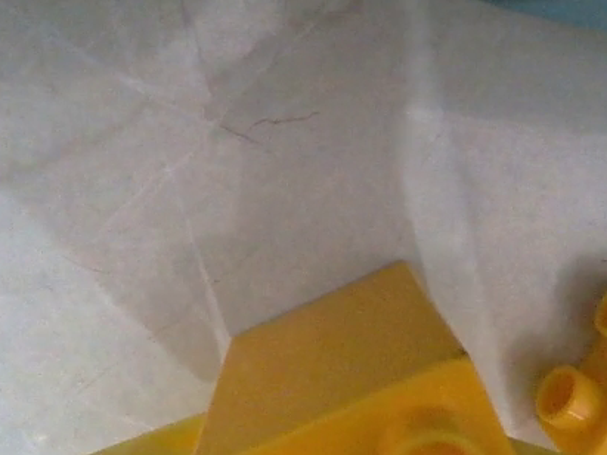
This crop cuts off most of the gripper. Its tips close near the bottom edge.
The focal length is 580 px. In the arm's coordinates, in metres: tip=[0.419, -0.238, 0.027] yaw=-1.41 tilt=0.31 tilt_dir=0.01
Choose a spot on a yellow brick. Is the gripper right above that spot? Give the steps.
Yellow brick: at (344, 405)
Going straight down, the gripper lands at: (316, 440)
Error right in the image ~ 0.001 m
Error up in the image ~ 0.020 m
Image right, in the arm's axes = (cos(yaw), sin(yaw)) = (cos(-1.41), sin(-1.41)) = (0.160, -0.987)
Image up, in the arm's axes = (-sin(yaw), cos(yaw)) = (0.987, 0.160)
Move = error right * image right + error up * image up = 0.001 * (0.160, -0.987) + 0.020 * (0.987, 0.160) = (0.020, 0.002) m
Goal = tip + move = (0.419, -0.238) + (0.020, 0.002) = (0.439, -0.236) m
Distance to move = sqrt(0.020**2 + 0.002**2) = 0.02010 m
Lined up (within 0.02 m)? 0.02010 >= 0.02, so no
